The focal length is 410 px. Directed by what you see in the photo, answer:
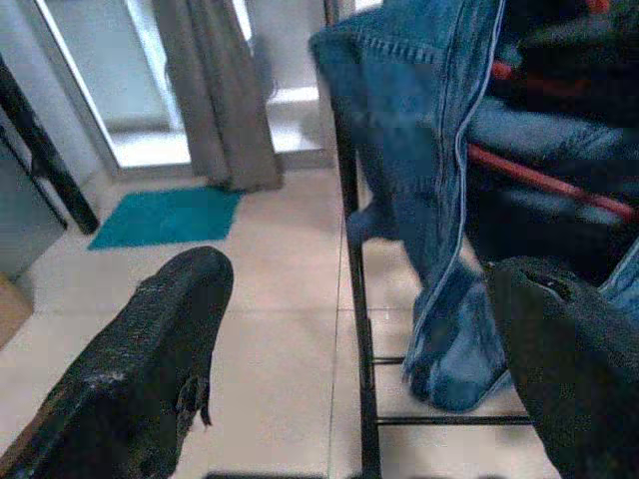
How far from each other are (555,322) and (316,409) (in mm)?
876

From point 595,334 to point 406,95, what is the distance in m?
0.270

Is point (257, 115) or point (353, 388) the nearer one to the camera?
point (353, 388)

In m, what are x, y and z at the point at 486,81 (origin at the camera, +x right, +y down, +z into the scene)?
(0.088, -0.086, 0.222)

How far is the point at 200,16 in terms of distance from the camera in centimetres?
107.5

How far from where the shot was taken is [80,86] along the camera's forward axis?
1415 millimetres

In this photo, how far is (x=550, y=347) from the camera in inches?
3.03

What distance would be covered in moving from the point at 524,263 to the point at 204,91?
4.101 feet

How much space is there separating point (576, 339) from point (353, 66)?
0.306m

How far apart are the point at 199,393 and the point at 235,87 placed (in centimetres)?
122.1

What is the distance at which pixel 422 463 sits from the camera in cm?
78.2

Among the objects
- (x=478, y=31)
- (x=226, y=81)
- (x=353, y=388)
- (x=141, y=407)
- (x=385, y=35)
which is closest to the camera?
(x=141, y=407)

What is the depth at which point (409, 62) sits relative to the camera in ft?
0.961

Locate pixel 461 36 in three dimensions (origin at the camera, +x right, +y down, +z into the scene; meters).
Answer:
(0.081, -0.121, 0.243)

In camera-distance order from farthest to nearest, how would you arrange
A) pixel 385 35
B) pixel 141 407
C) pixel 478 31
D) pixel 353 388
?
1. pixel 353 388
2. pixel 385 35
3. pixel 478 31
4. pixel 141 407

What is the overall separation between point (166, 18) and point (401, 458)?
3.939 ft

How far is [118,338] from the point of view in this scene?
2.50 inches

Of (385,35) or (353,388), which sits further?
(353,388)

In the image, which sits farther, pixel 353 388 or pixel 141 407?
pixel 353 388

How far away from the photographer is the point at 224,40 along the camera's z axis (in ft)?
3.653

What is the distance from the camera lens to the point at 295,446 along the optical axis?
0.823 meters

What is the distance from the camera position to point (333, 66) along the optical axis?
0.349m

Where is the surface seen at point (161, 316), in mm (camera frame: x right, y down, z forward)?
(-28, 13, 68)
